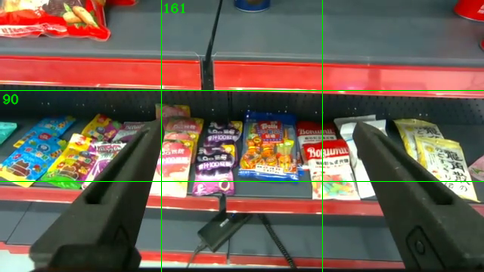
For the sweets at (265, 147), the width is 16 cm.
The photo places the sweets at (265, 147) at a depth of 71 cm.
